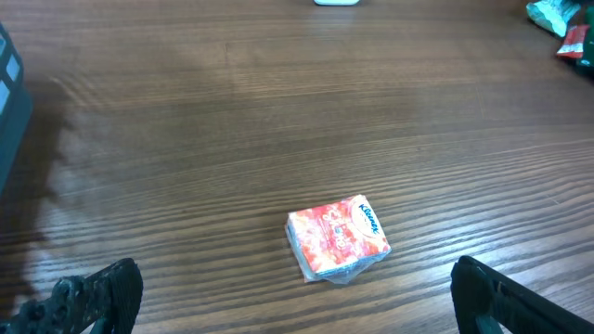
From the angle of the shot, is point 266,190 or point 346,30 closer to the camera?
point 266,190

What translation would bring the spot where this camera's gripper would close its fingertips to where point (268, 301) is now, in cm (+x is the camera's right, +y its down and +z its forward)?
(-2.1, 6.9, 13.4)

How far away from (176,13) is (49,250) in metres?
0.322

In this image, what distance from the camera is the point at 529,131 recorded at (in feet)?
1.299

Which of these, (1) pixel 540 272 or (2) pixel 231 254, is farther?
(1) pixel 540 272

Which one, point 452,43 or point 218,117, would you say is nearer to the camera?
point 218,117

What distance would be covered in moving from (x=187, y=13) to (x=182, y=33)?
4.5 centimetres

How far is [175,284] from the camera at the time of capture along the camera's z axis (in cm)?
22.4

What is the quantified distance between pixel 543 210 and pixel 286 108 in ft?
1.001

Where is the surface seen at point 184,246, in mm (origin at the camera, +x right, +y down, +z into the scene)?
(-91, 63, 240)

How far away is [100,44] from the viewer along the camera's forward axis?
0.345 m

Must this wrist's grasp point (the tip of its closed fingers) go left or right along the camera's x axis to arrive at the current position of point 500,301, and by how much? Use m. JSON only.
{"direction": "right", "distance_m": 0.050}

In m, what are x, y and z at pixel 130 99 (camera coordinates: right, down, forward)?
(-0.173, -0.070, 0.309)

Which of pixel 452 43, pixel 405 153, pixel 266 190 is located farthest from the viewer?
pixel 452 43

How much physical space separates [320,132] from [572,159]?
33.1 cm

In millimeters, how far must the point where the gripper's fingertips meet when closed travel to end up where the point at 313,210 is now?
150

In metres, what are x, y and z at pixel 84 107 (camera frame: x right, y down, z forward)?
(-0.210, -0.060, 0.294)

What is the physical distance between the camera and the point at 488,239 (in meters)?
0.294

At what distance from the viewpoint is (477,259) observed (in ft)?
0.921

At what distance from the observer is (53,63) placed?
1.041 ft

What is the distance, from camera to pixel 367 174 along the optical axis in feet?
1.019

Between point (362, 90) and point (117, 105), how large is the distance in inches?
10.91

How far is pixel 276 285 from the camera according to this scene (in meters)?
0.237

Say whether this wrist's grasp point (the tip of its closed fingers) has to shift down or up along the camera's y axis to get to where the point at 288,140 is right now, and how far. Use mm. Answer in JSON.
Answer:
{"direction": "up", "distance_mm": 62}

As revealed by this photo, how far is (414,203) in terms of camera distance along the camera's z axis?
0.302 meters

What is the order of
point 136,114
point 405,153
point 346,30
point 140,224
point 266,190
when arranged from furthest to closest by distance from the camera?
point 346,30
point 405,153
point 136,114
point 266,190
point 140,224

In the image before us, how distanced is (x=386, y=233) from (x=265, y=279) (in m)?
0.118
